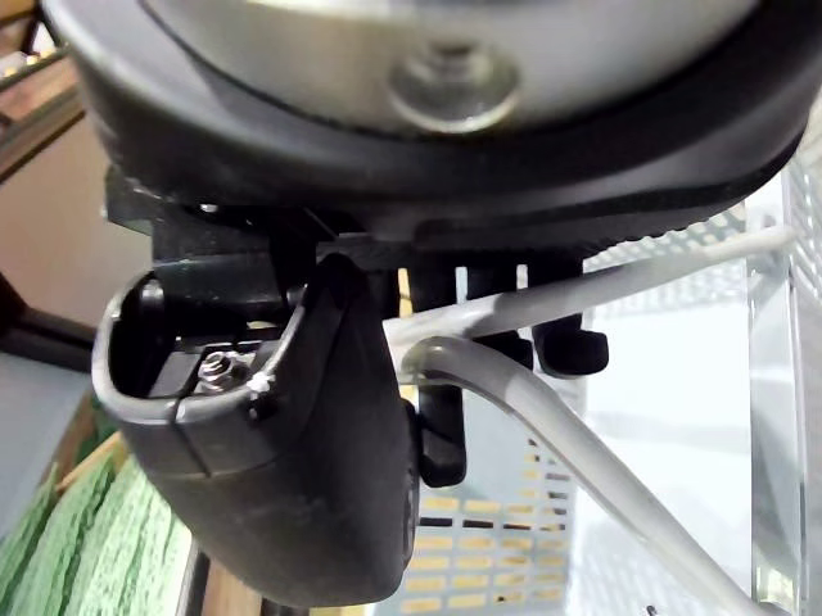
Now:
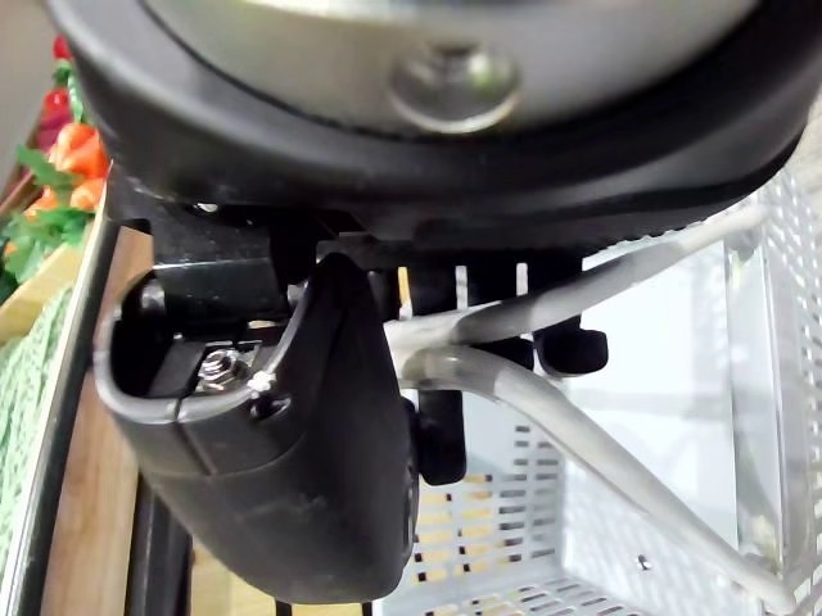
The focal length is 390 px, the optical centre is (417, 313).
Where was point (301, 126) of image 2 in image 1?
moved
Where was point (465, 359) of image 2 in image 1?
moved
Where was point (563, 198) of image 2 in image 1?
on the gripper
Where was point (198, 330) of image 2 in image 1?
on the gripper
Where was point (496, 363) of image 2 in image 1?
moved
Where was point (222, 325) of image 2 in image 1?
on the gripper
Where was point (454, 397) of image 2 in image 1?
on the gripper
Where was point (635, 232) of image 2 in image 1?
on the gripper
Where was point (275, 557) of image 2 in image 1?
on the gripper
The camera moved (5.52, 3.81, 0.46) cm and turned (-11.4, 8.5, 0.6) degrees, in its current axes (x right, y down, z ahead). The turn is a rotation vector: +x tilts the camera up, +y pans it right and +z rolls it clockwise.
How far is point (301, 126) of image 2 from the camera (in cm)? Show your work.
Match in image 1: it moved, so can't triangulate
Estimated depth ≈ 4.6 cm
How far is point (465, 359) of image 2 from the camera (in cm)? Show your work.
Match in image 1: it moved, so can't triangulate
Estimated depth ≈ 9.6 cm
